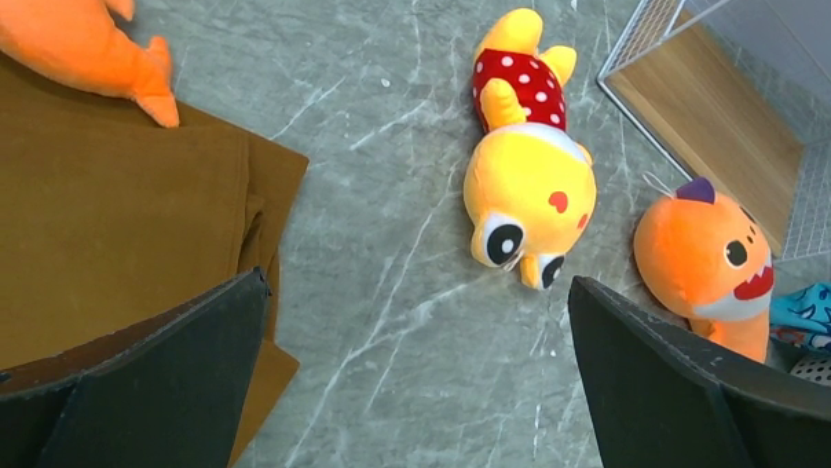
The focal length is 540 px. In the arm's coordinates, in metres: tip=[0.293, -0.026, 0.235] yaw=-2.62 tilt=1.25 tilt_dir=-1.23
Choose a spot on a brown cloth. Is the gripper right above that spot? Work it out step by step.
Brown cloth: pixel (130, 215)
Spot straight below the gripper: (258, 346)
Gap right in the image ≈ -0.080 m
Gap up in the image ≈ 0.050 m
Image right, in the arm's axes = (cos(yaw), sin(yaw)) = (cos(-2.62), sin(-2.62)) = (-0.867, -0.498)
Image up, in the arm's axes = (-sin(yaw), cos(yaw)) = (0.498, -0.867)
Move = gap right · image right + gap up · image up = -0.080 · (-0.867, -0.498) + 0.050 · (0.498, -0.867) = (0.094, -0.004) m
New position = tip + move = (0.293, -0.026) + (0.094, -0.004) = (0.387, -0.030) m
Length of the move = √(0.094² + (-0.004)²) = 0.094 m
Lined up (within 0.02 m)? 0.094 ≥ 0.02, so no
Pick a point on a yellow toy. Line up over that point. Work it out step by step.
Yellow toy: pixel (530, 183)
Spot straight below the gripper: (258, 346)
Gap right in the image ≈ 0.148 m
Gap up in the image ≈ 0.109 m
Image right, in the arm's axes = (cos(yaw), sin(yaw)) = (cos(-2.62), sin(-2.62)) = (-0.867, -0.498)
Image up, in the arm's axes = (-sin(yaw), cos(yaw)) = (0.498, -0.867)
Move = gap right · image right + gap up · image up = 0.148 · (-0.867, -0.498) + 0.109 · (0.498, -0.867) = (-0.074, -0.168) m
New position = tip + move = (0.293, -0.026) + (-0.074, -0.168) = (0.219, -0.194) m
Length of the move = √((-0.074)² + (-0.168)²) = 0.184 m
Lined up already (within 0.02 m)? 0.184 ≥ 0.02, so no
